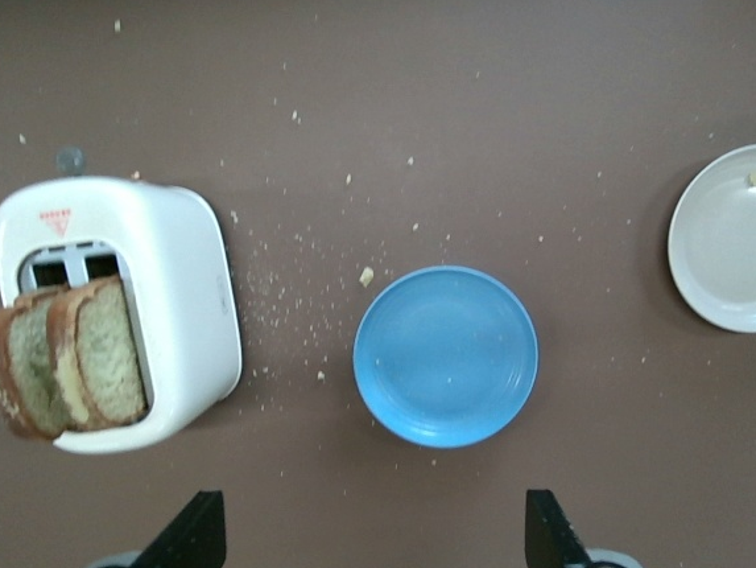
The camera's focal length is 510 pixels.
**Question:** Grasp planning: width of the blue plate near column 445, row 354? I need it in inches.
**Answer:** about 7.9 inches

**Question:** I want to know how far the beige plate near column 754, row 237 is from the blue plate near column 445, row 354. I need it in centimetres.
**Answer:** about 35.7 centimetres

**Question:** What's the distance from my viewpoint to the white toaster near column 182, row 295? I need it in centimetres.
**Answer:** about 42.7 centimetres

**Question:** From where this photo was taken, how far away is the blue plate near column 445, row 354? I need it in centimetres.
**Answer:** about 56.7 centimetres

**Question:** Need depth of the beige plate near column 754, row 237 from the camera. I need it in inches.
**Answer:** about 21.6 inches

